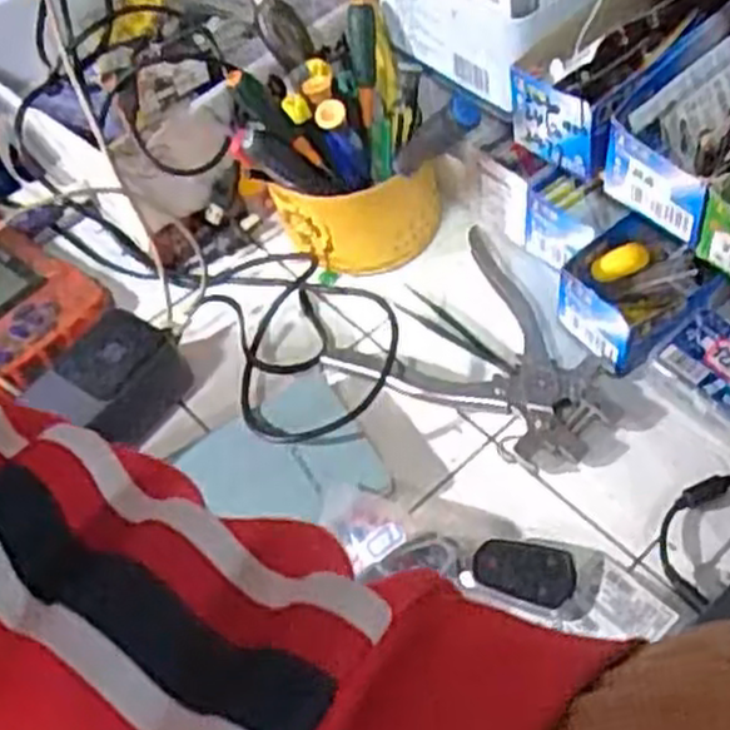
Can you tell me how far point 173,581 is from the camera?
0.207 meters

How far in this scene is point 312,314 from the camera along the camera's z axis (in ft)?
2.216

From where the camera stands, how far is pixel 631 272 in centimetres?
58.8

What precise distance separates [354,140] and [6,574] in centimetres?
43.6

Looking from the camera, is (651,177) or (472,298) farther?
(472,298)

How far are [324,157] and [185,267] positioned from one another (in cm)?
14.5

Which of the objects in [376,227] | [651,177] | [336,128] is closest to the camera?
[651,177]

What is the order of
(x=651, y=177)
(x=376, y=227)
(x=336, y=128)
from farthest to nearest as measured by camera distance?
(x=376, y=227), (x=336, y=128), (x=651, y=177)

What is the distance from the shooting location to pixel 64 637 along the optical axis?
197 mm

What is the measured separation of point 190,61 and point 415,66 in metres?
0.146

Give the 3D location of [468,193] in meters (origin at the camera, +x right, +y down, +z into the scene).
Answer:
(0.075, -0.122, 0.687)

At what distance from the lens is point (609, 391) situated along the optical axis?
58.0 centimetres

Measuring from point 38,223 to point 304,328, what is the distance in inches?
8.23

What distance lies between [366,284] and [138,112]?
180 millimetres

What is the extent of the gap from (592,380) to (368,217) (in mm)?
183

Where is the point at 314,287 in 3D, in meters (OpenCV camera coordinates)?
(-0.031, -0.053, 0.669)

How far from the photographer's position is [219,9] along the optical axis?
732 mm

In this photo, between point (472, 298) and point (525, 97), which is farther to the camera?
point (472, 298)

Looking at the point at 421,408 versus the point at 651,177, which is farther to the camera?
the point at 421,408

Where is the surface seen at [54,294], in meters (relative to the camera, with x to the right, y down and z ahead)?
(-0.202, -0.047, 0.689)

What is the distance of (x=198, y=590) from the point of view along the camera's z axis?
20.5 cm

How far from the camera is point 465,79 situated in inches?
23.95

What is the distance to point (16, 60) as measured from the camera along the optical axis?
0.749 meters
